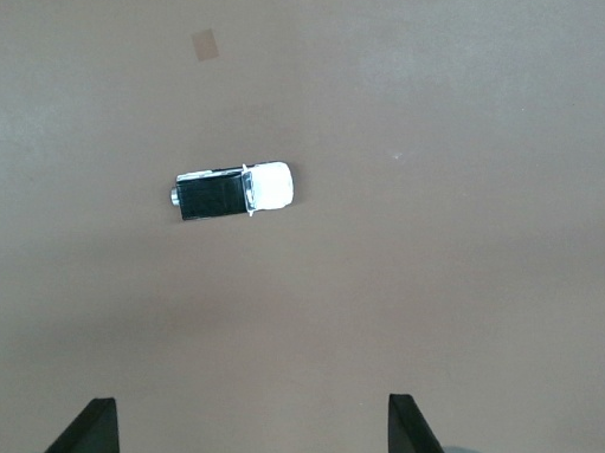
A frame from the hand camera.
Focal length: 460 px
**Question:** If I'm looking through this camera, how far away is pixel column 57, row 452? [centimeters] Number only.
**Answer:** 11

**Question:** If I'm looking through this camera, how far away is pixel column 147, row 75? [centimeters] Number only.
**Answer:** 50

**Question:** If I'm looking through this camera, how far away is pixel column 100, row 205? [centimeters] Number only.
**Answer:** 53

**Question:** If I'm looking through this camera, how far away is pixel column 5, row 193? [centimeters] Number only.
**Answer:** 52

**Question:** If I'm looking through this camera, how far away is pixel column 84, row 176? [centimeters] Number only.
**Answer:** 52

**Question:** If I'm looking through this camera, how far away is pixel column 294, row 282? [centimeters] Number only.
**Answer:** 56

